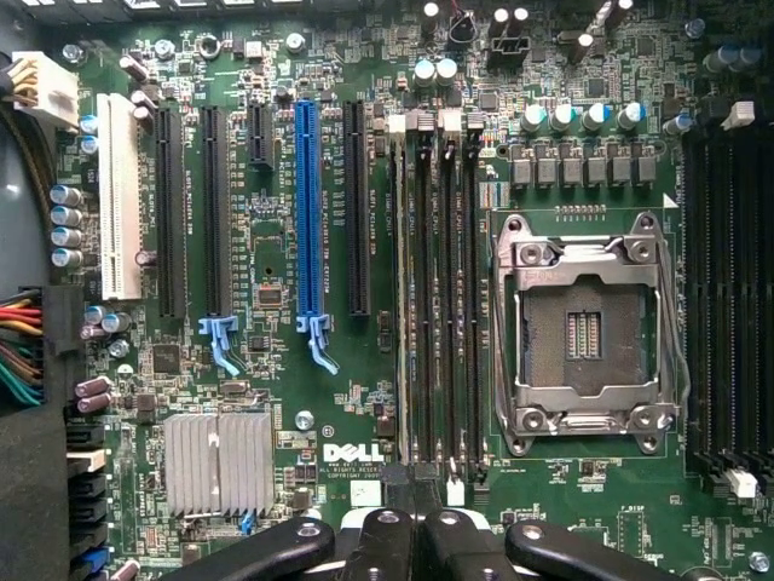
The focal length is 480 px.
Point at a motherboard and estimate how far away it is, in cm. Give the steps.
Position in the image: (388, 236)
Endpoints: (85, 289), (694, 289)
Apparent span = 694 - 85 = 609 px
Physical span ≈ 26.8 cm
Distance from the camera = focal length · physical span / apparent span = 480 · 26.8 / 609 = 21.1 cm
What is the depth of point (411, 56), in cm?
20.9
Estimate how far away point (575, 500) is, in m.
0.21
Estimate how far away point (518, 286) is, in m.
0.20
